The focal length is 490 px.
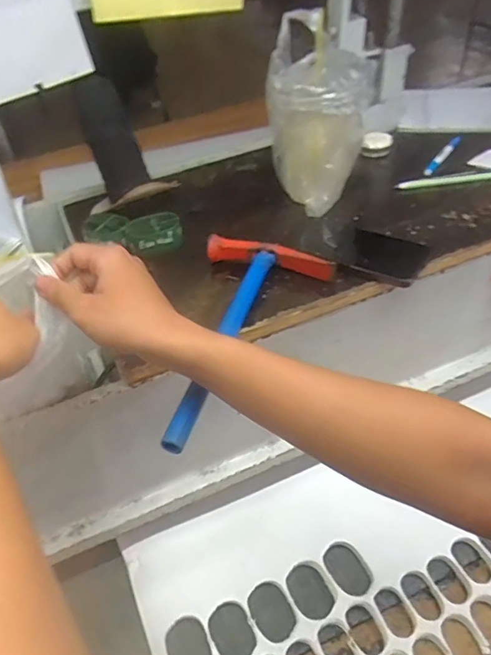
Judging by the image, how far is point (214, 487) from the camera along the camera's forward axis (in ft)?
2.029

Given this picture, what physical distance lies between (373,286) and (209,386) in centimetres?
25.2

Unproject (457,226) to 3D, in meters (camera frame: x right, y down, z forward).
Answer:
(0.256, -0.122, 0.615)

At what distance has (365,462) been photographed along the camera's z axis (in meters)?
0.358

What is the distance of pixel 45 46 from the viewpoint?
0.632 m

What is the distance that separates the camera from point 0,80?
628mm

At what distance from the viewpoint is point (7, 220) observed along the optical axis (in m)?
0.733

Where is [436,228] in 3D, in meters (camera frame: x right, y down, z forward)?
(0.234, -0.120, 0.621)

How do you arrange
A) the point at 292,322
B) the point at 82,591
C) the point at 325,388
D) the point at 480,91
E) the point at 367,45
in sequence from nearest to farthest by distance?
1. the point at 325,388
2. the point at 292,322
3. the point at 82,591
4. the point at 367,45
5. the point at 480,91

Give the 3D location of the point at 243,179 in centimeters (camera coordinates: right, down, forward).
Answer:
(-0.4, -23.2, 78.2)

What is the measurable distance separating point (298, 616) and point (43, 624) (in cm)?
43.6

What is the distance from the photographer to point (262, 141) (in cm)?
86.0

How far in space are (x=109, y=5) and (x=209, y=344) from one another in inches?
20.10

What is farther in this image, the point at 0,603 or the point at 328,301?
the point at 328,301

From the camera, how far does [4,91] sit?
634mm

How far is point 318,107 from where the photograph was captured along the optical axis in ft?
1.899

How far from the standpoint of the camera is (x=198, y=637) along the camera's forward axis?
57.5cm

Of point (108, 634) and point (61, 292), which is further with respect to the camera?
point (108, 634)

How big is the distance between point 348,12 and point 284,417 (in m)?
0.617

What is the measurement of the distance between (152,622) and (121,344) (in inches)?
16.54

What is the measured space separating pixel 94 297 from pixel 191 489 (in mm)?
334

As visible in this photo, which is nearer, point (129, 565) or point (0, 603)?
point (0, 603)

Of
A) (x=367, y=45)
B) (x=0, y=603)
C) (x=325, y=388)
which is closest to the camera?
(x=0, y=603)
